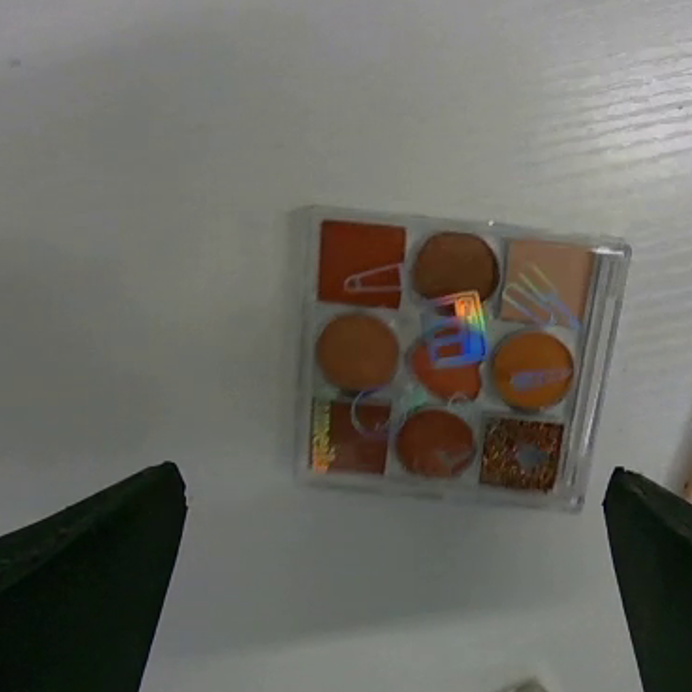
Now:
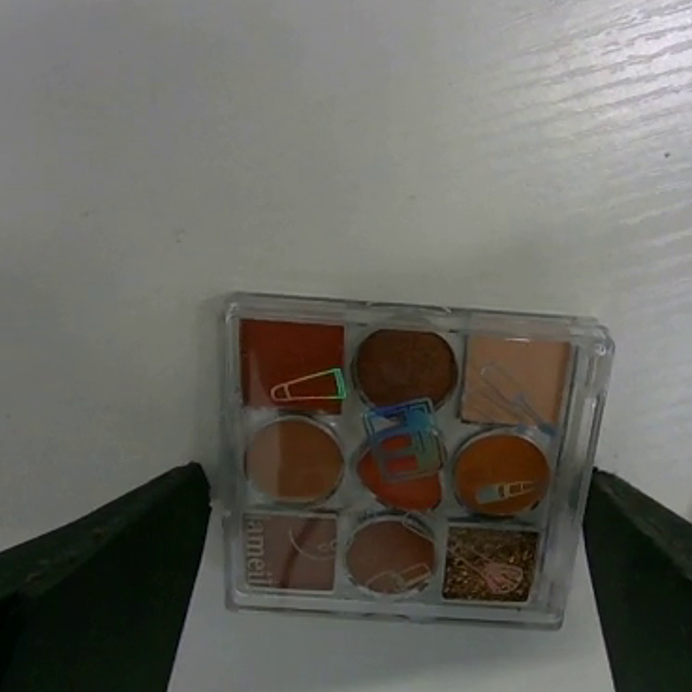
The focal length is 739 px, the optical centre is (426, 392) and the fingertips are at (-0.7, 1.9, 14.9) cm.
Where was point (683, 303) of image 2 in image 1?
[689, 234]
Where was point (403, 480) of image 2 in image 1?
[449, 372]
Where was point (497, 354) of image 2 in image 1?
[533, 258]
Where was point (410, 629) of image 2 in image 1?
[446, 509]
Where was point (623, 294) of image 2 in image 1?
[640, 216]
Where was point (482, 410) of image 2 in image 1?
[519, 309]
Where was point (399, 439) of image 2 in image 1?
[448, 334]
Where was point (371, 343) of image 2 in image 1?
[428, 245]
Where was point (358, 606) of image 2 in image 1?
[404, 488]
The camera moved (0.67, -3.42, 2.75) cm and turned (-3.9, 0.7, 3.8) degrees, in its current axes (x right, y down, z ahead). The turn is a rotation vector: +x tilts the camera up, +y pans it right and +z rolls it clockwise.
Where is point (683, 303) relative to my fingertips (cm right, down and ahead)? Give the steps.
Same point in image 1: (689, 234)
Lens distortion: small
Corrected for the turn = (689, 234) rotated by (3.9, -0.7, -3.8) degrees = (671, 164)
Disparity in y = 164 − 303 = -139 px
Pixels from centre = 164 − 392 = -228 px
Depth = (focal length × move down − pixels from centre × move ahead) ÷ disparity = (739 × (-3.42) − (-228) × 2.75) ÷ (-139) = (-2527.38 − (-627)) ÷ (-139) = -1900.38 ÷ (-139) = 13.7 cm
Right of the camera = (x − centre x) × depth ÷ focal length = (683 − 426) × 13.7 ÷ 739 = 4.8 cm
Down from the camera = (y − centre y) × depth ÷ focal length = (303 − 392) × 13.7 ÷ 739 = -1.6 cm
From the fingertips = (right, down, depth) − fingertips = (4.8, -1.6, 13.7) − (-0.7, 1.9, 14.9) = (5.5, -3.5, -1.2) cm
Would the fingertips close on that exact spot? no
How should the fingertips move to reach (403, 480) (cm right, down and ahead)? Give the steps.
Same point in image 1: (449, 372)
Lens distortion: small
Corrected for the turn = (449, 372) rotated by (3.9, -0.7, -3.8) degrees = (437, 320)
Disparity in y = 320 − 480 = -160 px
Pixels from centre = 320 − 392 = -72 px
Depth = (focal length × move down − pixels from centre × move ahead) ÷ disparity = (739 × (-3.42) − (-72) × 2.75) ÷ (-160) = (-2527.38 − (-198)) ÷ (-160) = -2329.38 ÷ (-160) = 14.6 cm
Right of the camera = (x − centre x) × depth ÷ focal length = (403 − 426) × 14.6 ÷ 739 = -0.5 cm
Down from the camera = (y − centre y) × depth ÷ focal length = (480 − 392) × 14.6 ÷ 739 = 1.7 cm
From the fingertips = (right, down, depth) − fingertips = (-0.5, 1.7, 14.6) − (-0.7, 1.9, 14.9) = (0.2, -0.2, -0.3) cm
Would the fingertips close on that exact spot? yes
